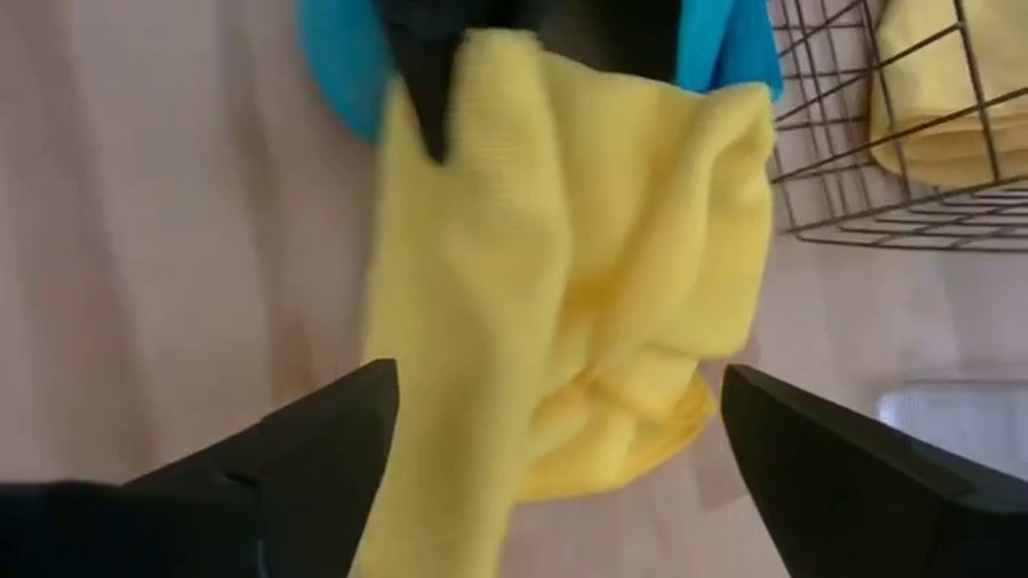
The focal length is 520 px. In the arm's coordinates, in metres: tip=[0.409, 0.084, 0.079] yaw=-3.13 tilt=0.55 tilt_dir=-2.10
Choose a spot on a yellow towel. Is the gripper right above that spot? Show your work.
Yellow towel: pixel (561, 275)
Going straight down, the gripper lands at: (529, 374)
Offset right in the image ≈ 0.006 m
Offset up in the image ≈ 0.025 m
Image right, in the arm's axes = (cos(yaw), sin(yaw)) = (cos(-3.13), sin(-3.13)) = (-1.000, -0.012)
Image up, in the arm's axes = (-sin(yaw), cos(yaw)) = (0.012, -1.000)
Move = offset right × image right + offset up × image up = 0.006 × (-1.000, -0.012) + 0.025 × (0.012, -1.000) = (-0.006, -0.025) m
Target = tip + move = (0.409, 0.084) + (-0.006, -0.025) = (0.403, 0.059) m
Distance to move = √((-0.006)² + (-0.025)²) = 0.026 m
Lined up (within 0.02 m)? 0.026 ≥ 0.02, so no
